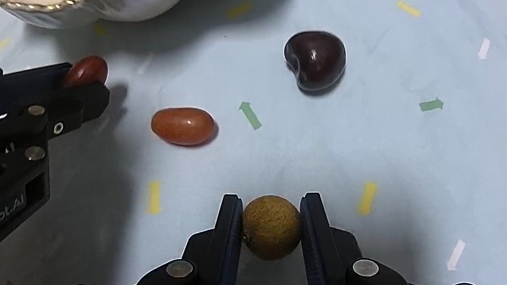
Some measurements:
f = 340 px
> To get the tan longan sliding toward the red grape tomato located at (183,126), which side of it do I hit, right or left, camera view?
Right.
> Putting the tan longan and the red grape tomato located at (183,126) in a lunchbox without changing their sideways order in the image, on which side does the tan longan end up: left or right?
Right.
> A caption banner slides in from one edge of the photo. From which edge, bottom or top, must it come to cover the dark cherry located at (315,61) before the tan longan?
Top.
